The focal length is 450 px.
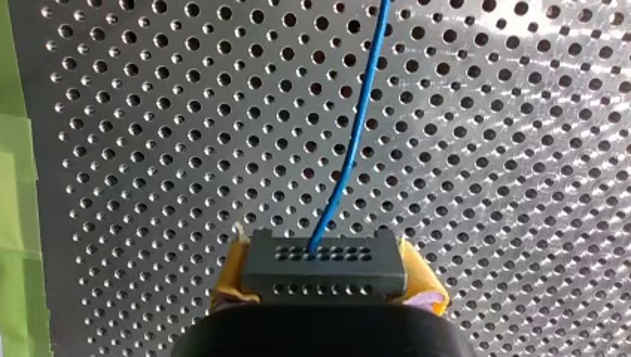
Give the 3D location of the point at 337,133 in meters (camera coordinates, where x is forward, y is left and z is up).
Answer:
(0.307, -0.014, 0.040)

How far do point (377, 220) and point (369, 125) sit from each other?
2.83 inches

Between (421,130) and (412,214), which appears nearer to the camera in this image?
(421,130)

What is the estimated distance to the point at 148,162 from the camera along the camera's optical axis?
0.318 meters

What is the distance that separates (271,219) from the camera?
13.19 inches

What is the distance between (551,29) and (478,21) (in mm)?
46

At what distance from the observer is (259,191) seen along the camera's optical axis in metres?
0.325

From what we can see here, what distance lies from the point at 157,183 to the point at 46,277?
0.129 metres

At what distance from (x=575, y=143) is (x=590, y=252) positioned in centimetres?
9.1

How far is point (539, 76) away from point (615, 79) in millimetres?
48

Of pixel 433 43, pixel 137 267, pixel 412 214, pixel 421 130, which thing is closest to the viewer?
pixel 433 43

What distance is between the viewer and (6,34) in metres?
0.284

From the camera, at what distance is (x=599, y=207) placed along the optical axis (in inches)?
12.88

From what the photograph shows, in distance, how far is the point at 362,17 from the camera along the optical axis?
0.278 m

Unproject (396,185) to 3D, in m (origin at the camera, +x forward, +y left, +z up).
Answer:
(0.322, -0.057, 0.004)

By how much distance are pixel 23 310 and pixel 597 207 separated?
18.03 inches

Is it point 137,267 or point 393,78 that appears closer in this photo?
point 393,78

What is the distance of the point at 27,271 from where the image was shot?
356mm

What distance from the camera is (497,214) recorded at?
13.22 inches

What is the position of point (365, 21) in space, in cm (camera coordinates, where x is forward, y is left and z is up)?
(27.9, -3.0, 10.5)

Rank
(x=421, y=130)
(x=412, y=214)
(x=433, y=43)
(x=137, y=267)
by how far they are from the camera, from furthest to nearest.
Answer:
(x=137, y=267) → (x=412, y=214) → (x=421, y=130) → (x=433, y=43)

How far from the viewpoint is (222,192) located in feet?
1.080

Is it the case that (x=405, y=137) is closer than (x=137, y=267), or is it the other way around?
(x=405, y=137)
